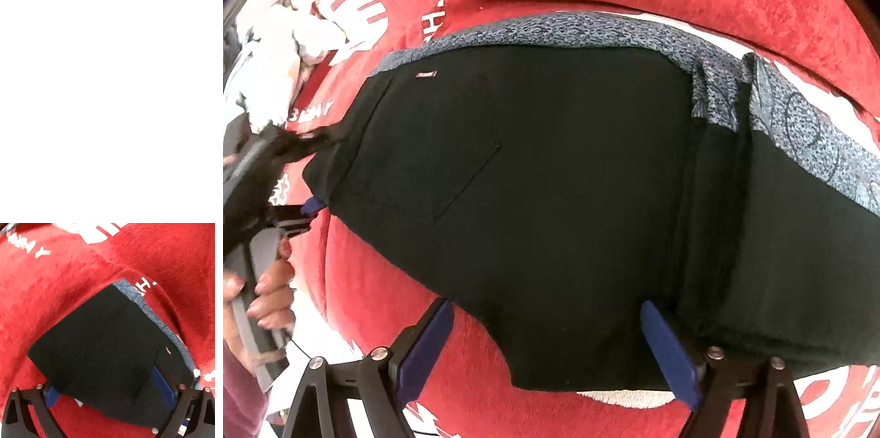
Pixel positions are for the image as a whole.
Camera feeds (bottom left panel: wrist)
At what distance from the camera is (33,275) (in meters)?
0.099

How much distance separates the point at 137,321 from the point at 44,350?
0.136 m

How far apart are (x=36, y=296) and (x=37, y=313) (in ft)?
0.080

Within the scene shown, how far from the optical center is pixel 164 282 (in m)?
0.194

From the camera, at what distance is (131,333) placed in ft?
0.466

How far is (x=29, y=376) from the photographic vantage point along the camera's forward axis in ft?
0.278

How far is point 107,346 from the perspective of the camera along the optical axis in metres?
0.122

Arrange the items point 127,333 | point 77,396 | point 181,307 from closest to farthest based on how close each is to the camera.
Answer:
point 77,396 < point 127,333 < point 181,307

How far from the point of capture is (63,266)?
0.124 metres

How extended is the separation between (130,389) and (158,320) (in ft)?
0.437

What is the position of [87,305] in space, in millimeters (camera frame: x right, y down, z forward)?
(-26, -32, 128)

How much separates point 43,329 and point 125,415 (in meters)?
0.158

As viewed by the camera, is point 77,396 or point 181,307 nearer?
point 77,396

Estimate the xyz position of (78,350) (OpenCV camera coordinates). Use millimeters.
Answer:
(-32, 22, 106)

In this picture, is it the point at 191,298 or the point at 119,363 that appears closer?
the point at 119,363

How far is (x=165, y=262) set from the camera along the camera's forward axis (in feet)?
0.540

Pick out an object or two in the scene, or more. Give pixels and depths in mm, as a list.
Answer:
- black folded fabric pants (103, 348): 119 mm

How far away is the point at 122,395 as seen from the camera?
0.109 meters
